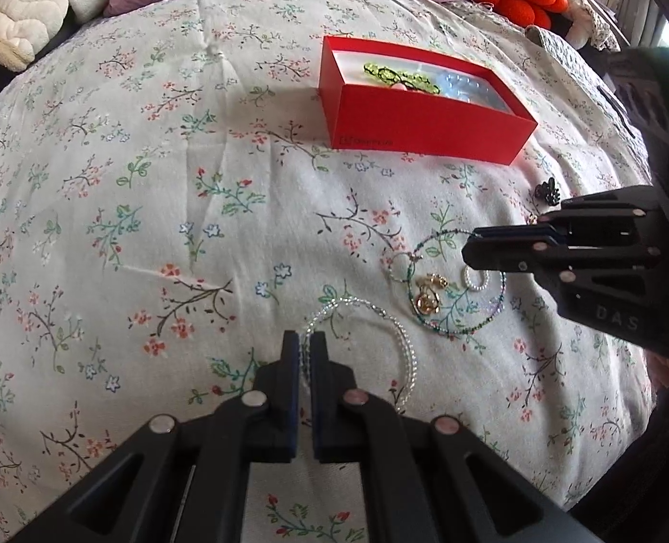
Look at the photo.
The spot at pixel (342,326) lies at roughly 15.1 cm from the camera.
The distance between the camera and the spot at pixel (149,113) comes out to 19.4 cm.
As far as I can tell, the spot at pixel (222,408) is 7.1 cm from the camera.
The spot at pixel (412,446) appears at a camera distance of 6.6 cm.
